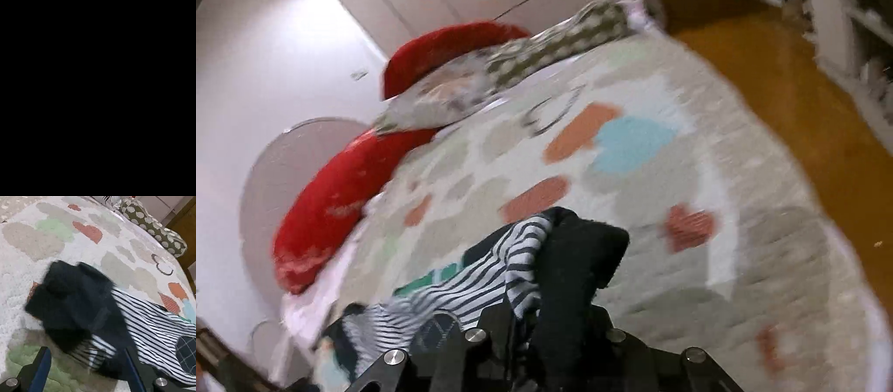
camera depth of the point at (x=93, y=214) (inches) = 20
camera depth of the spotted bolster @ (x=151, y=227) (inches) = 29
camera depth of the point at (x=55, y=242) (inches) = 12
camera depth of the point at (x=7, y=354) (inches) = 6
camera depth of the point at (x=46, y=357) (inches) = 4
